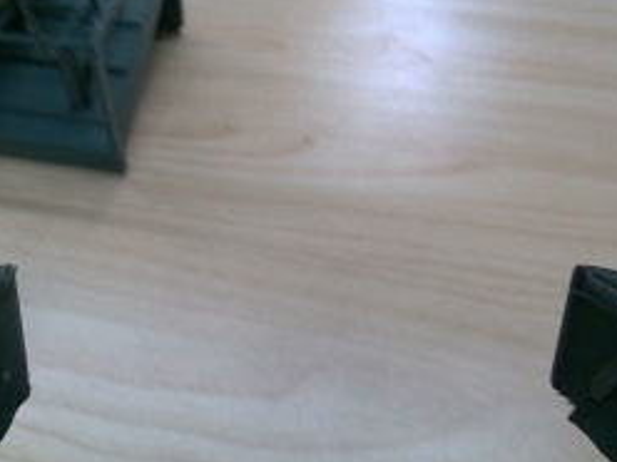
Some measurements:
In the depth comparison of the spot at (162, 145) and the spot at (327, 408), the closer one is the spot at (327, 408).
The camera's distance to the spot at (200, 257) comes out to 19.0 centimetres.
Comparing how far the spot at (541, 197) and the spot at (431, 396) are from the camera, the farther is the spot at (541, 197).
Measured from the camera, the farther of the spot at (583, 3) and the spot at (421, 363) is the spot at (583, 3).
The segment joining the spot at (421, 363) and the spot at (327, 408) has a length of 3.4 centimetres.
